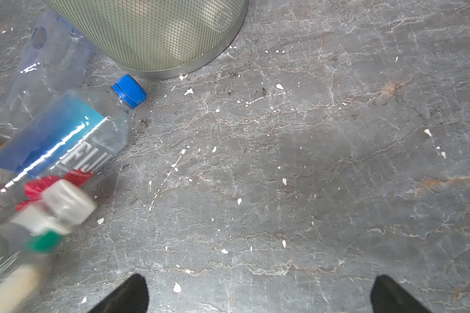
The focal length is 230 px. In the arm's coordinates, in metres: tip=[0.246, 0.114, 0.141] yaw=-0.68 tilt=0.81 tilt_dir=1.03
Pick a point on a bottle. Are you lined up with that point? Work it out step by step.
Bottle: pixel (70, 140)
Going straight down, the gripper lands at: (277, 257)
Gap right in the picture ≈ -0.189 m
Gap up in the picture ≈ 0.099 m
Picture right, in the arm's axes = (cos(yaw), sin(yaw)) = (cos(-0.68), sin(-0.68)) = (0.778, -0.629)
Picture up, in the arm's axes = (-sin(yaw), cos(yaw)) = (0.629, 0.778)
Move = gap right * picture right + gap up * picture up = -0.189 * (0.778, -0.629) + 0.099 * (0.629, 0.778) = (-0.085, 0.196) m
Target = tip + move = (0.246, 0.114) + (-0.085, 0.196) = (0.161, 0.310) m
Distance to move = sqrt((-0.085)^2 + 0.196^2) = 0.214 m
Lined up (within 0.02 m)? 0.214 >= 0.02, so no
